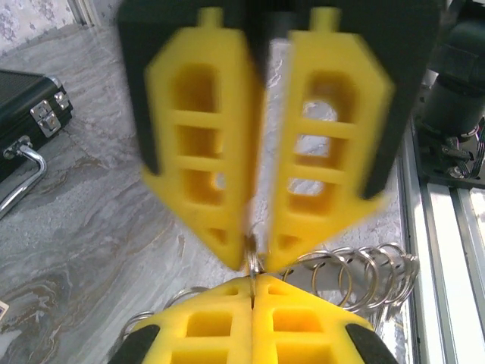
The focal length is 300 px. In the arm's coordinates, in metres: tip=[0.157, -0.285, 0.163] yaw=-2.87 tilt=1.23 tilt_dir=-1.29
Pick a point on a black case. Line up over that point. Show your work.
Black case: pixel (35, 106)
Where the gripper would land: (250, 294)
Error right in the image ≈ -0.257 m
Error up in the image ≈ 0.267 m
Image right, in the arm's axes = (cos(yaw), sin(yaw)) = (cos(-2.87), sin(-2.87)) = (-0.963, -0.268)
Image up, in the arm's axes = (-sin(yaw), cos(yaw)) = (0.268, -0.963)
Move = error right × image right + error up × image up = -0.257 × (-0.963, -0.268) + 0.267 × (0.268, -0.963) = (0.319, -0.188) m
New position = tip + move = (0.157, -0.285) + (0.319, -0.188) = (0.476, -0.473) m
Length of the move = √(0.319² + (-0.188)²) = 0.370 m
Lined up already (within 0.02 m)? 0.370 ≥ 0.02, so no
